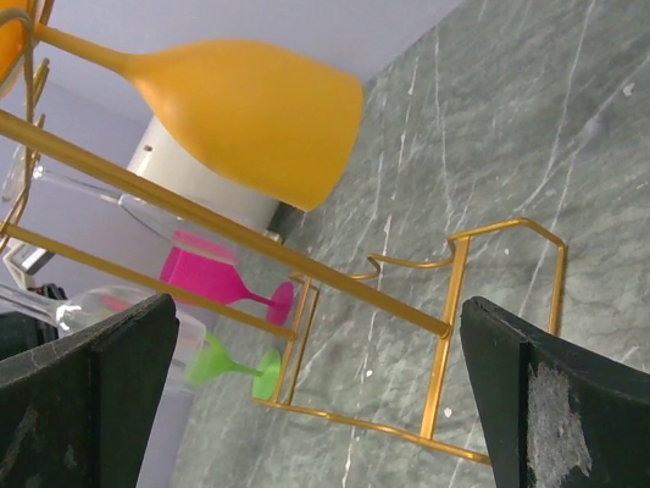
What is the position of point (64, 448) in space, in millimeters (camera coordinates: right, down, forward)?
(-47, 37, 87)

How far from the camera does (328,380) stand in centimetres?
51.4

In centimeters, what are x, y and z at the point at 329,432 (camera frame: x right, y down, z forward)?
(0.5, 18.8, 47.8)

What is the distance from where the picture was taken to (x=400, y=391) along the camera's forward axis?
1.357ft

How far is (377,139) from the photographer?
2.084 feet

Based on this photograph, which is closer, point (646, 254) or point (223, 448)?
point (646, 254)

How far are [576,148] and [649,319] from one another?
0.472 ft

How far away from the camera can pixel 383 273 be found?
0.502 meters

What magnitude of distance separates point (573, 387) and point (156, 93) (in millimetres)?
231

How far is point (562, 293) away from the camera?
1.030ft

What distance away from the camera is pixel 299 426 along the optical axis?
53.0 cm

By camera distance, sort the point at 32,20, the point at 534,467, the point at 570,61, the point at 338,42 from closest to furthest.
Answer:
the point at 534,467 → the point at 32,20 → the point at 570,61 → the point at 338,42

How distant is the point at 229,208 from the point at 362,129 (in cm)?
22.3

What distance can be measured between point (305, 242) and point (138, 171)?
259 mm

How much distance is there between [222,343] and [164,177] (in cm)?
32.0

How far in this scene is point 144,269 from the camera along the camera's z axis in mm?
906

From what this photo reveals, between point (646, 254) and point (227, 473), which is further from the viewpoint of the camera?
point (227, 473)

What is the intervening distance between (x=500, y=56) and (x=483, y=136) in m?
0.092

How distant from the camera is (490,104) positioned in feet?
1.502

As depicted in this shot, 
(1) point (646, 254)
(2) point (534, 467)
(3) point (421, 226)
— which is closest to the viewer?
(2) point (534, 467)

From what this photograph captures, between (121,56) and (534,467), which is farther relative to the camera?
(121,56)

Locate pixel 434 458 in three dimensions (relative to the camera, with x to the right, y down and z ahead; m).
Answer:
(0.082, 0.160, 0.354)

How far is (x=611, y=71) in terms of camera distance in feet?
1.142
